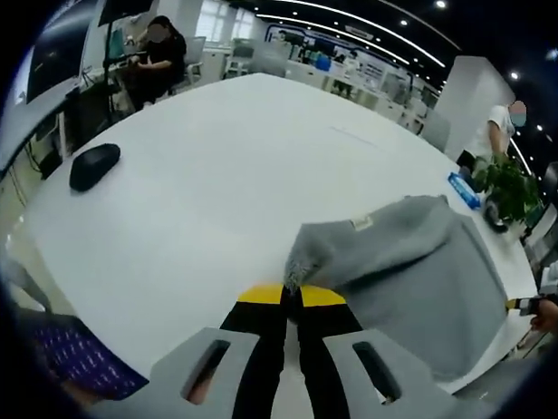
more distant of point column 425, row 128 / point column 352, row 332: point column 425, row 128
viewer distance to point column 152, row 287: 0.128 m
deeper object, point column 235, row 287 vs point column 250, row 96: point column 250, row 96
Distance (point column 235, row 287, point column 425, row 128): 2.355 m
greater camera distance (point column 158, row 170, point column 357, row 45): point column 357, row 45
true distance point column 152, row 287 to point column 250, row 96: 0.555 m
